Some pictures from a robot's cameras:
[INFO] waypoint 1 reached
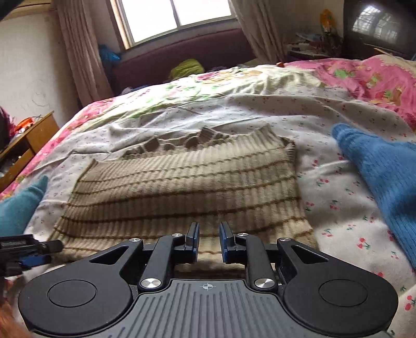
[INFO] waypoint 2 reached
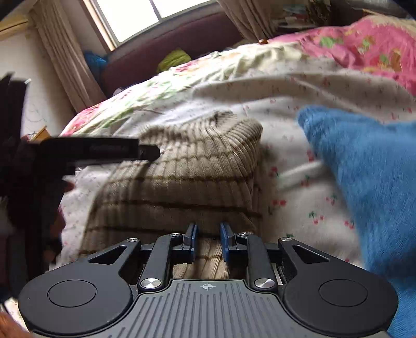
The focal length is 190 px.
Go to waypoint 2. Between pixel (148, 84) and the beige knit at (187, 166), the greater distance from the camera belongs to pixel (148, 84).
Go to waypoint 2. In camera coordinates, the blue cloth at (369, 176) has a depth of ten centimetres.
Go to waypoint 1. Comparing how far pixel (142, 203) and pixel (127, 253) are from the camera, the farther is pixel (142, 203).
